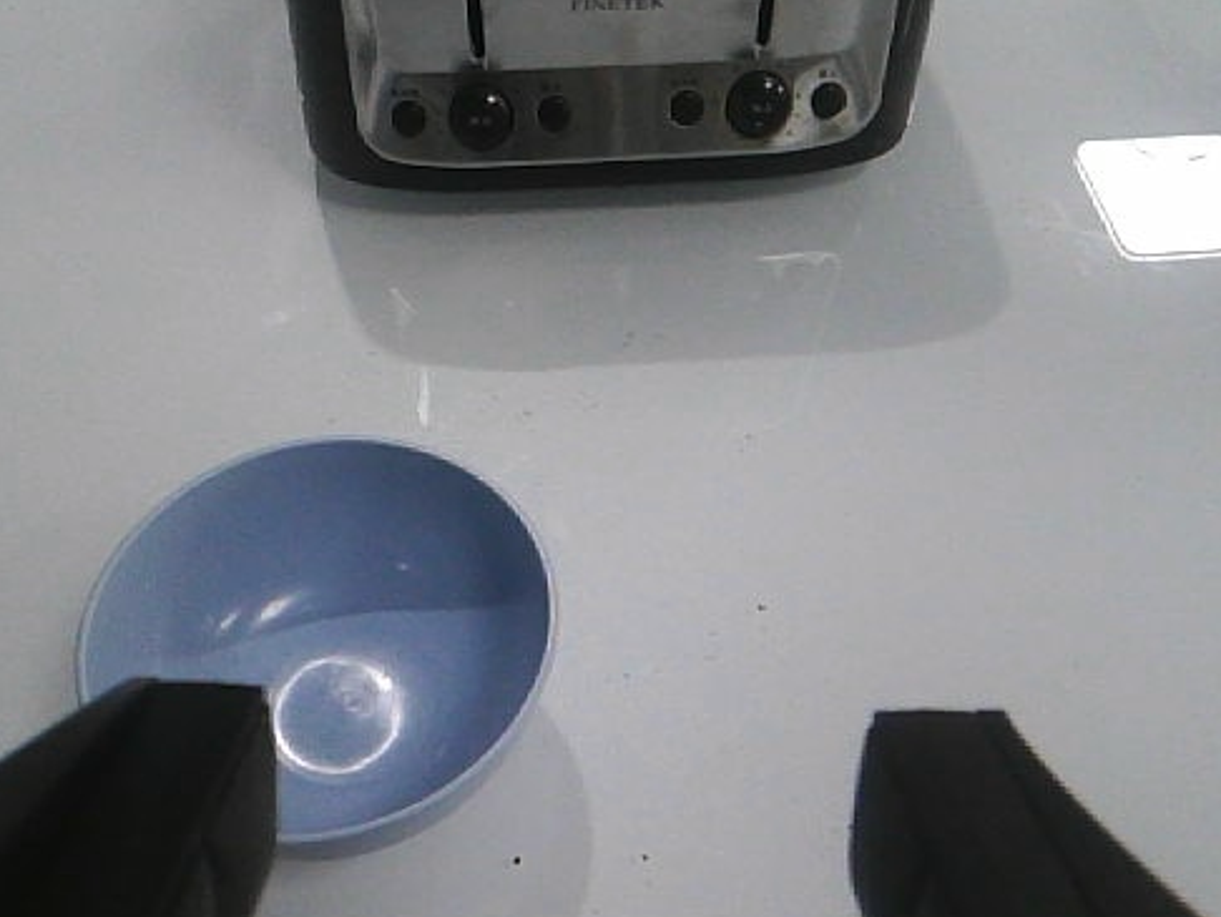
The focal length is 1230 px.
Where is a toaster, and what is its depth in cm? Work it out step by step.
Position in the image: (458, 69)
Edges: (297, 69), (915, 69)
Apparent size = 915 - 297 = 618 px
Actual size ≈ 25.3 cm
Depth = focal length × actual size / apparent size = 1230 × 25.3 / 618 = 50.4 cm
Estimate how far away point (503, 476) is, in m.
0.458
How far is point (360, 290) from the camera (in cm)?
51.9
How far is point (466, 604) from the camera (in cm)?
41.1
